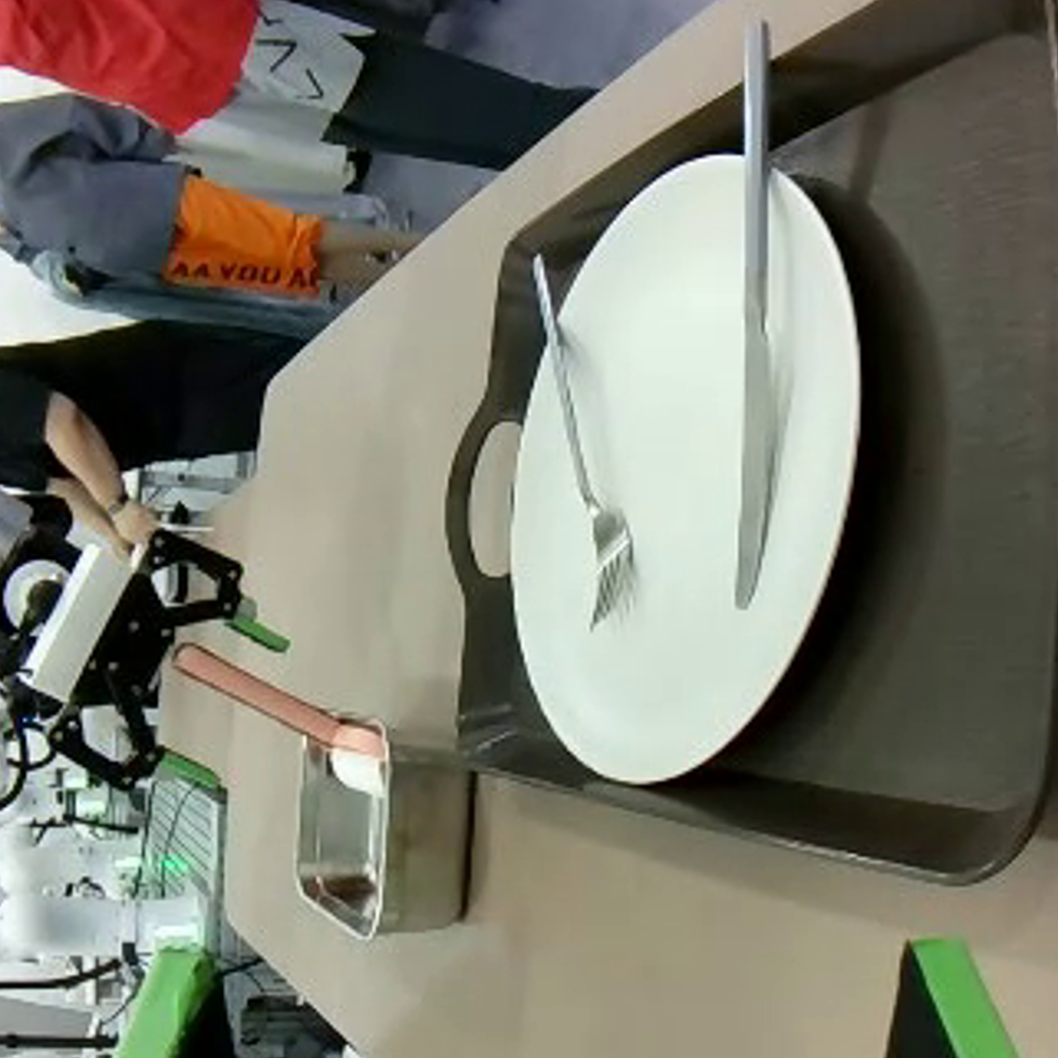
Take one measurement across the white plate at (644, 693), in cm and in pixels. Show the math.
Actual size ≈ 24.0 cm
Edges: (622, 780), (741, 188)
Size in the image = √((741 − 622)² + (780 − 188)²) = 604 px
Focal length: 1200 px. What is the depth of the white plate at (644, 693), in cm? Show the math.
Distance from the camera = focal length × actual size ÷ size in the image = 1200 × 24.0 ÷ 604 = 47.7 cm
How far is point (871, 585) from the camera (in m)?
0.395
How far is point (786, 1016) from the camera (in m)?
0.413
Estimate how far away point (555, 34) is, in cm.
257.7
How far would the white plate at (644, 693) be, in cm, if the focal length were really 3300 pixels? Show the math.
Distance from the camera = focal length × actual size ÷ size in the image = 3300 × 24.0 ÷ 604 = 131.1 cm
